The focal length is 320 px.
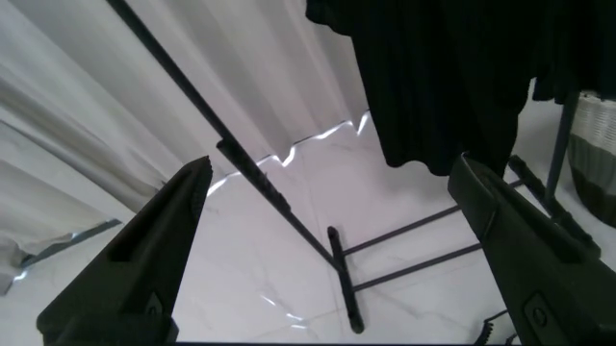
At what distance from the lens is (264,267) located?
1308 millimetres

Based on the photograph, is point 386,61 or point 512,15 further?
point 386,61

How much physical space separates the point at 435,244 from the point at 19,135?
1650 mm

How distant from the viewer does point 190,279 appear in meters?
1.410

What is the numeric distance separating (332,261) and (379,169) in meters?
0.520

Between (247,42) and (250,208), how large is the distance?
757mm

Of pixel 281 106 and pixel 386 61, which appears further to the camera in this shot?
pixel 281 106

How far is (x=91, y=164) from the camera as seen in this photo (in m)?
1.435

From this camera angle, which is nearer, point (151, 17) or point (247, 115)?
point (151, 17)

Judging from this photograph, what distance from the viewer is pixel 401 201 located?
49.22 inches

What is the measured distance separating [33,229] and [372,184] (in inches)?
74.33

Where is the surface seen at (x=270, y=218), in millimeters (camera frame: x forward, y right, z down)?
(1458, -160, 200)

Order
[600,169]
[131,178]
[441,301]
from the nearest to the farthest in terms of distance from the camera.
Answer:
1. [600,169]
2. [441,301]
3. [131,178]

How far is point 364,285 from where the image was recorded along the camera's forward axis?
110.7cm

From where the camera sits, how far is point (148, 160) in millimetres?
1501

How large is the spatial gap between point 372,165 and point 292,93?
49.1 cm

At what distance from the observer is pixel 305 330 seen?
1.088m

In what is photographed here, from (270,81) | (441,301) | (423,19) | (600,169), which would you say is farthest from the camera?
(270,81)

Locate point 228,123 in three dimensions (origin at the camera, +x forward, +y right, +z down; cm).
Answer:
(144.7, -35.5, -24.2)

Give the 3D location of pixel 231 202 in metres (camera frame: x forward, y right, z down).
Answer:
(1.626, -0.383, 0.139)

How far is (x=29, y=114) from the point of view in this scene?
122.8cm

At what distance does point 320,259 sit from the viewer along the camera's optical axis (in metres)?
1.236

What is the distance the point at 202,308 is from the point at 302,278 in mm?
453
